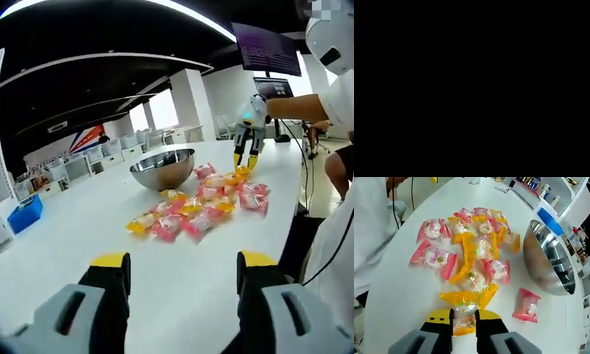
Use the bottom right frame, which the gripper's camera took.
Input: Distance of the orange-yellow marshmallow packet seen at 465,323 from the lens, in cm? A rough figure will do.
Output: around 10 centimeters
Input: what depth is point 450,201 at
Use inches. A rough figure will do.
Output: around 11 inches
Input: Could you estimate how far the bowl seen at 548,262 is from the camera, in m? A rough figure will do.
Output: around 0.12 meters
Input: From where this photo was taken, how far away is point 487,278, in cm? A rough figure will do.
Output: around 15 centimeters
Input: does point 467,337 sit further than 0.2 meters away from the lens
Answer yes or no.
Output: no
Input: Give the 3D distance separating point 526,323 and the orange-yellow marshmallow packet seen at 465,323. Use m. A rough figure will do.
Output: around 0.14 meters
